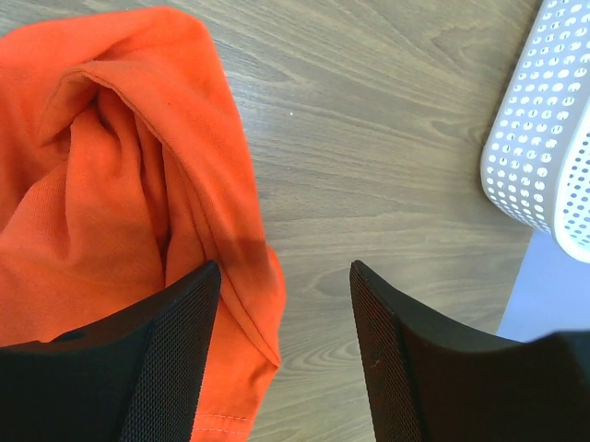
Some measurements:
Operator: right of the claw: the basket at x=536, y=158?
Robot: yes
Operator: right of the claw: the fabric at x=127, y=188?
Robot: no
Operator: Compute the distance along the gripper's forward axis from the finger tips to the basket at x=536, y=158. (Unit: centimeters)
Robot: Roughly 15.1cm.
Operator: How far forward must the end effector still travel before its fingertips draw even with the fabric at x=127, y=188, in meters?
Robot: The fabric at x=127, y=188 is 0.014m ahead.
